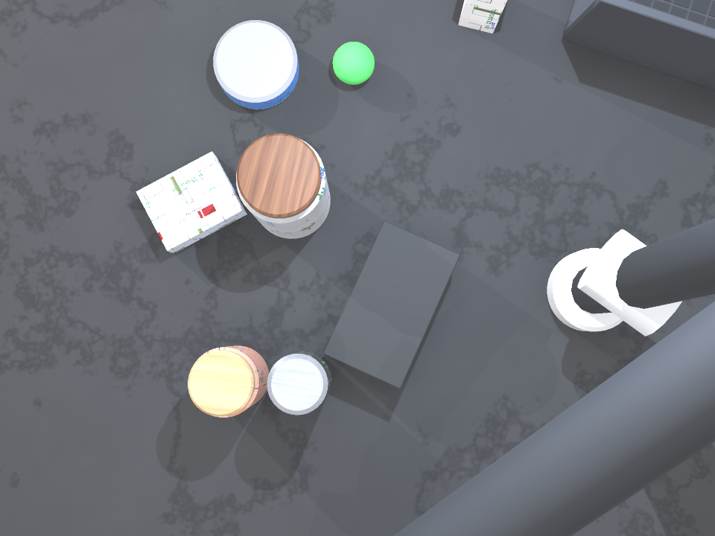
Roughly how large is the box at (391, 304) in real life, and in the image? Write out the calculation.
True size ≈ 13.8 cm
Edge pixels: (361, 370), (422, 238)
Size in the image = sqrt((422 - 361)^2 + (370 - 238)^2) = 145 px
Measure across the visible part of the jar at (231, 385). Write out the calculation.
True size ≈ 6.1 cm
Edge pixels: (208, 351), (246, 408)
Size in the image = sqrt((246 - 208)^2 + (408 - 351)^2) = 69 px
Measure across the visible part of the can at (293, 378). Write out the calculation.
True size ≈ 5.3 cm
Edge pixels: (271, 367), (326, 395)
Size in the image = sqrt((326 - 271)^2 + (395 - 367)^2) = 62 px
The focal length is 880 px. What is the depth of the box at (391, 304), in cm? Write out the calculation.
Depth = focal length * true size / size in the image = 880 * 13.8 / 145 = 83.8 cm
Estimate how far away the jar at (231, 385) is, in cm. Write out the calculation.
Depth = focal length * true size / size in the image = 880 * 6.1 / 69 = 77.8 cm
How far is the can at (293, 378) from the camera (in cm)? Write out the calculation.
Depth = focal length * true size / size in the image = 880 * 5.3 / 62 = 75.2 cm
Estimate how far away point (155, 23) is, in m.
0.917
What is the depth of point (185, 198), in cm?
87.1
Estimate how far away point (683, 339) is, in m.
0.373
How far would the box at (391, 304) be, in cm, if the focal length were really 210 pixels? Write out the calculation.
Depth = focal length * true size / size in the image = 210 * 13.8 / 145 = 20.0 cm
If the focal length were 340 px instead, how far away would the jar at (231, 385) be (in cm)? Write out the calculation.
Depth = focal length * true size / size in the image = 340 * 6.1 / 69 = 30.1 cm
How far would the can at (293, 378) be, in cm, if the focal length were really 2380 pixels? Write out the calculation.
Depth = focal length * true size / size in the image = 2380 * 5.3 / 62 = 203.5 cm
